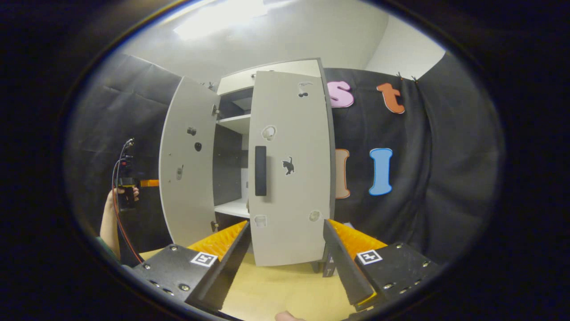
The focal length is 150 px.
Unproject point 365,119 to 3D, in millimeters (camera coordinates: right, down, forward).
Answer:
(482, -302, 724)

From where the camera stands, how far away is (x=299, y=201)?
401mm

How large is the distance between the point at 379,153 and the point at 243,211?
809mm

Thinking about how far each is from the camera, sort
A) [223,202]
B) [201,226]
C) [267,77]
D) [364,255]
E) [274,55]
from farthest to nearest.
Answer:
1. [274,55]
2. [223,202]
3. [201,226]
4. [267,77]
5. [364,255]

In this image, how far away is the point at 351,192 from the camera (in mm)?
757

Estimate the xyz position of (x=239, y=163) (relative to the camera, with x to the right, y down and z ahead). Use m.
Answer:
(-0.270, -0.002, 0.811)

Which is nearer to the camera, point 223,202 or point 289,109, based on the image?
point 289,109

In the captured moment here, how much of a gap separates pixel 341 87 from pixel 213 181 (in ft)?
3.16

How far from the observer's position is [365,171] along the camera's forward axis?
0.73 m

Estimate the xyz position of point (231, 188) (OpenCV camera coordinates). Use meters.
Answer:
(-0.293, 0.151, 0.722)

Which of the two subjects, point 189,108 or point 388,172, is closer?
point 189,108

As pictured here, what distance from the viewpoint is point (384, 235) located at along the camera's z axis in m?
0.70

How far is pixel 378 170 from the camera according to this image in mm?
715

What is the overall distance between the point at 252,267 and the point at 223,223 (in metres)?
0.31

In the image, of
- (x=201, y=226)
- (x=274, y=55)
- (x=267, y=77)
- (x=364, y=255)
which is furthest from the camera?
(x=274, y=55)

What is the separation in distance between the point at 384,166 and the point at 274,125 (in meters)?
0.71

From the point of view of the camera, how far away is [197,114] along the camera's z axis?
0.45 meters

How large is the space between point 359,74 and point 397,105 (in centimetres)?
35.9

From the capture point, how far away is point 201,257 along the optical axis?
0.06m

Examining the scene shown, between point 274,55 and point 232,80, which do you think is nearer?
point 232,80

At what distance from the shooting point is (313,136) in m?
0.42

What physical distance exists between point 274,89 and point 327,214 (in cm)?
48.2

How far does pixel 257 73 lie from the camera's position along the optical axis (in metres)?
0.36
